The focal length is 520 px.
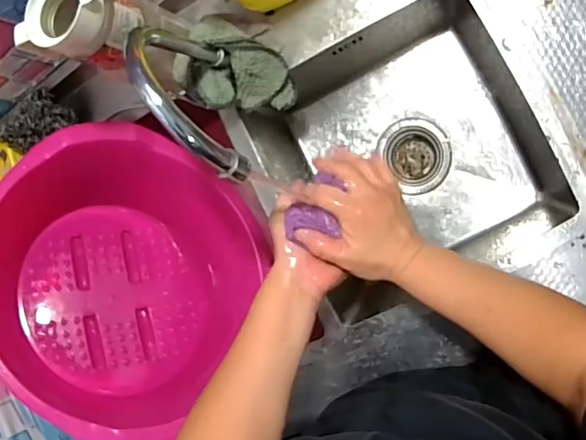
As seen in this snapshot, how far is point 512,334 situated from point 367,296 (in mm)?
346

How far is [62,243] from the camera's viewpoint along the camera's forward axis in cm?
76.0

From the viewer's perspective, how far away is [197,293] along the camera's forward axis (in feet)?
2.684

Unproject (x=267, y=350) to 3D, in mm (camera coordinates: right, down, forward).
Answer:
(-23, 120, 470)

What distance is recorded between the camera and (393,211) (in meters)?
0.506

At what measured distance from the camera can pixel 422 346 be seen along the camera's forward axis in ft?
1.997

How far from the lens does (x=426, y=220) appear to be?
75.8 centimetres

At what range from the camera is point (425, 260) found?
0.495m

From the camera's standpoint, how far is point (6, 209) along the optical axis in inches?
23.43

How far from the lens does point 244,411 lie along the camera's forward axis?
0.429 m

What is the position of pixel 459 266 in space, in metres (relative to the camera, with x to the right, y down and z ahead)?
(0.155, 0.047, 0.473)

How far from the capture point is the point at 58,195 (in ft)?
2.368

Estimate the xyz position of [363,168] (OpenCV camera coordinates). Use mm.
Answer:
(73, -52, 529)
